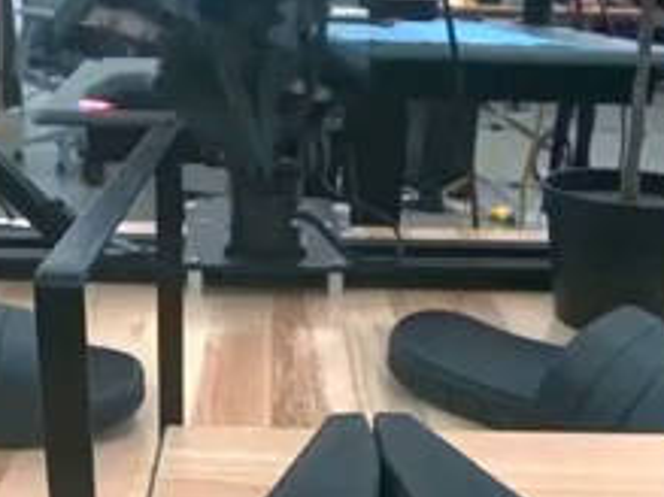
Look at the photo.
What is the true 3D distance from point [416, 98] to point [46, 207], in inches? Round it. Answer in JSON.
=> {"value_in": 21}
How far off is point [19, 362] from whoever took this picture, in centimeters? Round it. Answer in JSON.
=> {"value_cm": 49}
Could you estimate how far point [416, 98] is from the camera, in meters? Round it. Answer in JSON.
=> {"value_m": 1.14}
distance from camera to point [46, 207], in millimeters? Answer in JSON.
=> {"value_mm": 739}
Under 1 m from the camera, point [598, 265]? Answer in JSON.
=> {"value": true}
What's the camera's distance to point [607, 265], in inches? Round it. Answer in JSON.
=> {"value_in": 27}
